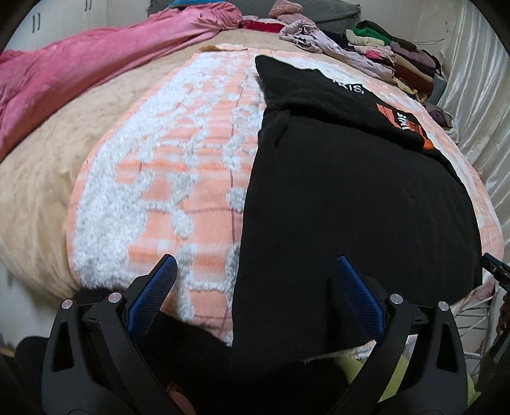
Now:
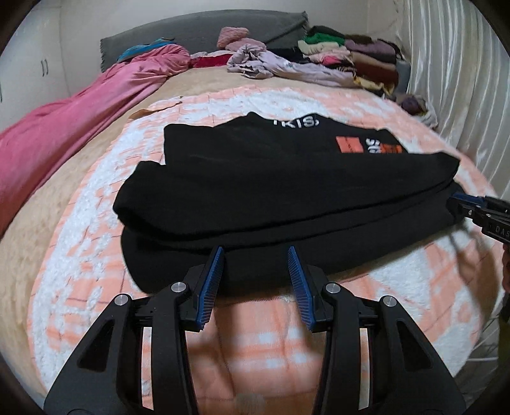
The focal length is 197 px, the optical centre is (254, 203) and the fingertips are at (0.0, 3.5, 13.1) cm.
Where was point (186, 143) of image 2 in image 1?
[278, 69]
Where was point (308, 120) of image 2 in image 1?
[357, 88]
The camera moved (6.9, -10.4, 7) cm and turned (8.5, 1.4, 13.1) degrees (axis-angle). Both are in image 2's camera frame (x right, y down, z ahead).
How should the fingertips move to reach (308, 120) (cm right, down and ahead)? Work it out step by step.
Match in image 1: (357, 88)
Lens distortion: too large to triangulate
Estimated depth ≈ 30.8 cm
Right of the camera ≈ 9.2 cm
Down from the camera ≈ -14.1 cm
Offset = (right, down, depth) - fingertips = (9.2, -14.1, 30.8) - (0.0, 3.5, 13.1) = (9.2, -17.6, 17.7) cm
Would the fingertips close on that exact spot? no
